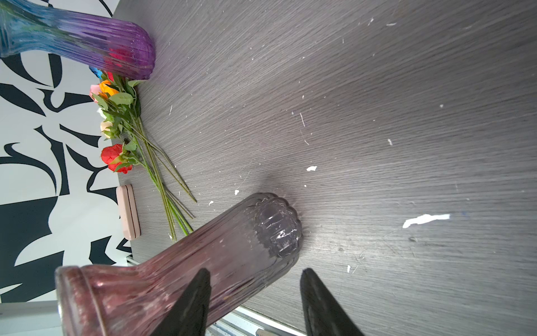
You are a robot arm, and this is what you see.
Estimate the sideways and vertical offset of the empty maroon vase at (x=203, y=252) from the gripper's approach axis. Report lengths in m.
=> left 0.054 metres, then down 0.055 metres
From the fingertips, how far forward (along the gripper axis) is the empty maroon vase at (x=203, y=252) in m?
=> around 0.062 metres
